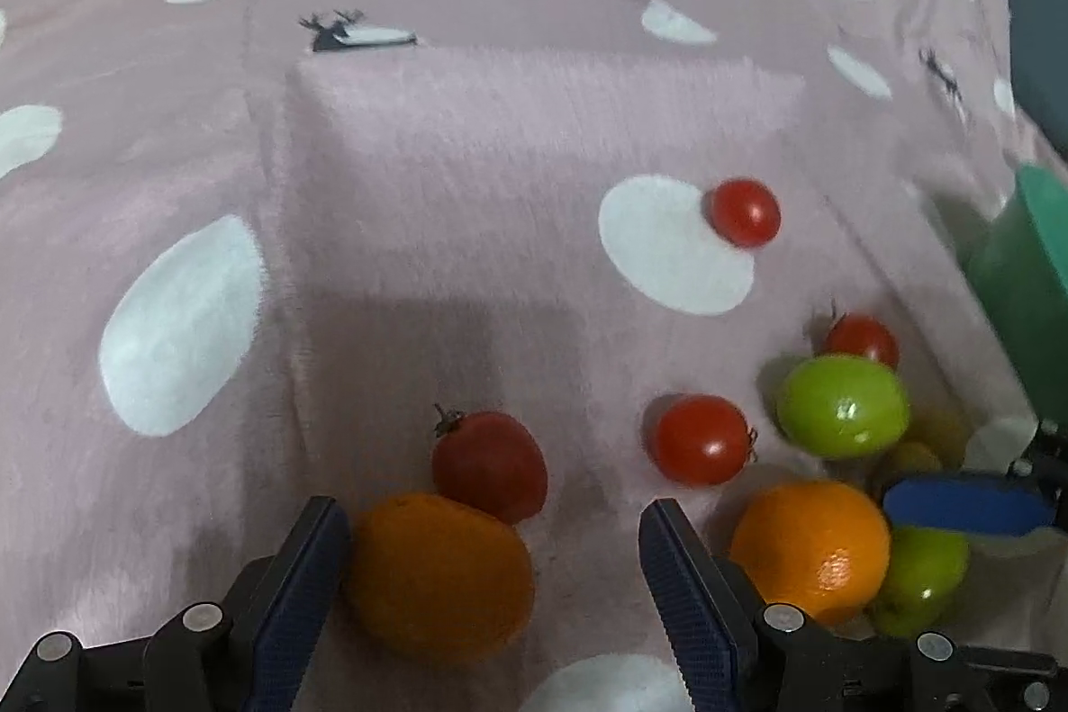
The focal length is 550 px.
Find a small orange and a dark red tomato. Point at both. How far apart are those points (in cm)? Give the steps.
Small orange: at (439, 575), depth ≈ 10.8 cm
Dark red tomato: at (489, 465), depth ≈ 13.4 cm
Gap in the image plane ≈ 2.1 cm
Depth gap = 13.4 - 10.8 = 2.6 cm
Total distance = √(gap in the image plane² + depth gap²) = √(2.1² + 2.6²) = 3.3 cm
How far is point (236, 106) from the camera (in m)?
0.18
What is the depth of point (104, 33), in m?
0.24
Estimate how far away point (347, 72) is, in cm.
19.6
